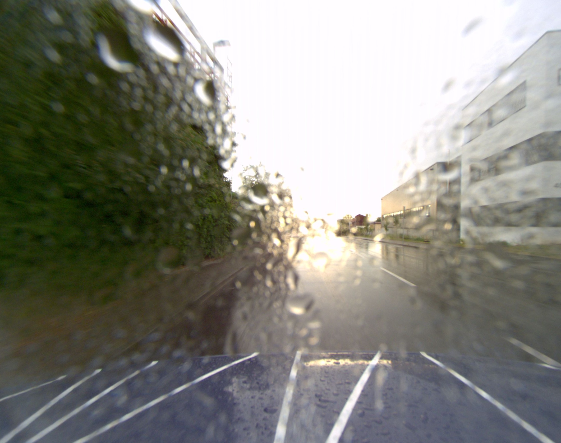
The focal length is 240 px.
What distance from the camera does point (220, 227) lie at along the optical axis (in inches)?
415

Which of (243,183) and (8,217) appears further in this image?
(243,183)

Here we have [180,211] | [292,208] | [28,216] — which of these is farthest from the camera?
[292,208]

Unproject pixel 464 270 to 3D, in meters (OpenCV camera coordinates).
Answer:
(16.98, 4.55, 20.63)

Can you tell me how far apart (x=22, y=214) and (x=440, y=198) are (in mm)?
30277

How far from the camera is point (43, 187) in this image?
14.7ft

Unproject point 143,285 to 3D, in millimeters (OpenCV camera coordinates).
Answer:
(-3522, 1684, 6496)

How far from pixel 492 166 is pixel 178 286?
22.4 meters

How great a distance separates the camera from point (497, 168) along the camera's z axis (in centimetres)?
1651

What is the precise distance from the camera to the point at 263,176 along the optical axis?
115 ft

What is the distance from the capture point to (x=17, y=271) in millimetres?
3778

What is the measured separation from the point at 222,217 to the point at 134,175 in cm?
627

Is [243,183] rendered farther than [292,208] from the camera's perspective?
No

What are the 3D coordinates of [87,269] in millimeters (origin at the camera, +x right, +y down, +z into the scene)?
(-3661, 930, 4890)

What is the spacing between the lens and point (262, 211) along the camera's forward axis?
23983mm

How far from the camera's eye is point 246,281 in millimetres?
8001

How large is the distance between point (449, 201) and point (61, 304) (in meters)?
30.4

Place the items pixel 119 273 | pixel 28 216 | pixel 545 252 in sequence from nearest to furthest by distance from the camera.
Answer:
pixel 28 216, pixel 119 273, pixel 545 252

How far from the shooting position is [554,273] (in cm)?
1207

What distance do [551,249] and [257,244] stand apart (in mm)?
19908

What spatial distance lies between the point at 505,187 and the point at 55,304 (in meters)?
22.6

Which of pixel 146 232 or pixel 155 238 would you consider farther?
pixel 155 238

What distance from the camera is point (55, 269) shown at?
14.7 ft
